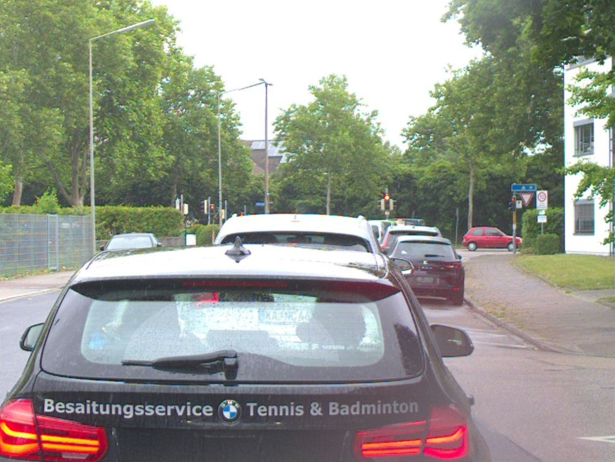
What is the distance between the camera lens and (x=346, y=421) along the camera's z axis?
6.22 metres

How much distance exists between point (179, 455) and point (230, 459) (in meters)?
0.17

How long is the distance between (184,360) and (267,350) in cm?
125

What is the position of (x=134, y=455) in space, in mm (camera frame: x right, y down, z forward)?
(-536, 691, 6285)

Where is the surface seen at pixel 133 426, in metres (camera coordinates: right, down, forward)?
(-0.54, 0.60, 6.26)

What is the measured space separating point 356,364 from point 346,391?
0.54 m

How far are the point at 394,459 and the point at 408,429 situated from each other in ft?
0.34

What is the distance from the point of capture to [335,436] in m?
6.24

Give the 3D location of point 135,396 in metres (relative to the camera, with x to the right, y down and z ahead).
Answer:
(-0.53, 0.51, 6.30)

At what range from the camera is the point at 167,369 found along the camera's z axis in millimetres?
7094

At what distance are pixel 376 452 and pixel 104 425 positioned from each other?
844 mm

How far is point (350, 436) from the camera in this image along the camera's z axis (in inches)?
246

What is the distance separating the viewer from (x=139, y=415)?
6.37 m

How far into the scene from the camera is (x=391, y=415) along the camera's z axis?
6.28 metres

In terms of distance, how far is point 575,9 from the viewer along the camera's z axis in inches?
1425

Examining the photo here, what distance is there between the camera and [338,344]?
279 inches

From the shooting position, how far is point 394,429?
6.25 meters
